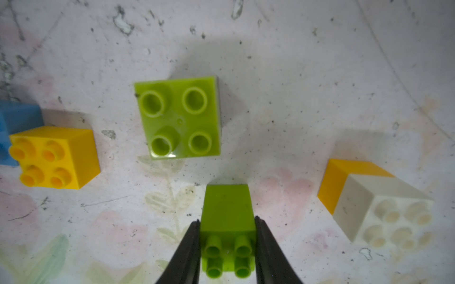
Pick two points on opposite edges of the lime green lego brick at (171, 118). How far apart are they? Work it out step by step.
Real size ≈ 3.1 cm
Endpoints: (142, 121), (219, 115)
Apparent size = √((219 - 142)² + (121 - 115)²) = 77 px
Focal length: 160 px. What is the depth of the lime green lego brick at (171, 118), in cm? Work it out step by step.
Distance = focal length · real size / apparent size = 160 · 3.1 / 77 = 6.4 cm
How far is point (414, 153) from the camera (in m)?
0.112
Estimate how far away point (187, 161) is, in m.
0.115
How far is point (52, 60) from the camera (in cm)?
9.3
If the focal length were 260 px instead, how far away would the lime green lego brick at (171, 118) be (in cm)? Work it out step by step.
Distance = focal length · real size / apparent size = 260 · 3.1 / 77 = 10.5 cm
